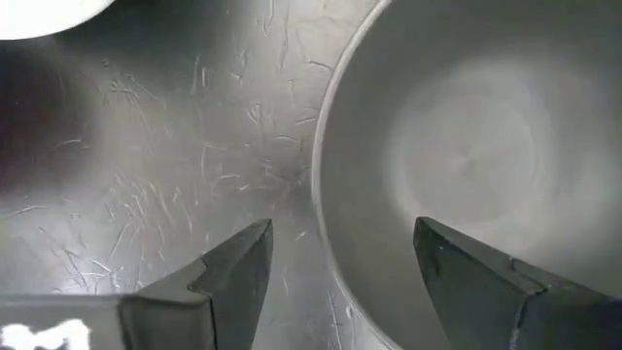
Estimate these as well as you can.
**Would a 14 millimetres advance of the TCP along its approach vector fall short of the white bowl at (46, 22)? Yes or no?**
Yes.

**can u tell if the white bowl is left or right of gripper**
Left.

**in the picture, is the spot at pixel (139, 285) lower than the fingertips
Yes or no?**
Yes.

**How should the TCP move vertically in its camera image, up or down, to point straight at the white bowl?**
Up.

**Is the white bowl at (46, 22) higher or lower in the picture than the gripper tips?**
Higher.

